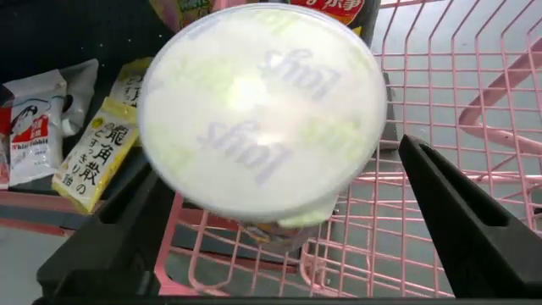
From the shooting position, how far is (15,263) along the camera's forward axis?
1118 mm

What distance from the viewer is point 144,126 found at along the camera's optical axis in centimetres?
7.6

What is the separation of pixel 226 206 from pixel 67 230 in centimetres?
120.5

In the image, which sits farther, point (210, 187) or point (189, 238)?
point (189, 238)

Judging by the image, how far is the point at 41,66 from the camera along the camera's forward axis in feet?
2.169

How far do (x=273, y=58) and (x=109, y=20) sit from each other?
21.40 inches

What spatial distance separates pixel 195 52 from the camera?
0.084 m

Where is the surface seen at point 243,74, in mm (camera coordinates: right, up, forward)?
(-8, 23, 79)

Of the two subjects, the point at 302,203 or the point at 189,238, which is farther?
the point at 189,238

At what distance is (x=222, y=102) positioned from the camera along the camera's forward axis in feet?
0.248

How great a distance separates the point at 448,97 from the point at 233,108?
1120mm

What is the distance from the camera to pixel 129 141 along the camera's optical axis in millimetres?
472

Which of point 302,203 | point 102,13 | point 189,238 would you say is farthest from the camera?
point 189,238

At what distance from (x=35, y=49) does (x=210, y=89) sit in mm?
750

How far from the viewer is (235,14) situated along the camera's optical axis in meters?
0.090

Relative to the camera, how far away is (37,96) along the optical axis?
55.9cm

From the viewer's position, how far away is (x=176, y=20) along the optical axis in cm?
37.9

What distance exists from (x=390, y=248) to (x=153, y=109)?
86.0 centimetres

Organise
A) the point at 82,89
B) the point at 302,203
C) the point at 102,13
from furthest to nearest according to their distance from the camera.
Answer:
the point at 82,89
the point at 102,13
the point at 302,203

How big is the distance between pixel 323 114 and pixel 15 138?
0.695m

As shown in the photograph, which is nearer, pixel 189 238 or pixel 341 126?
pixel 341 126

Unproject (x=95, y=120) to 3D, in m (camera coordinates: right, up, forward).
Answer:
(-0.330, 0.062, 0.519)

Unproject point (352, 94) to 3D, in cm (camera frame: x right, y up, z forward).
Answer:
(2.2, 1.6, 7.5)
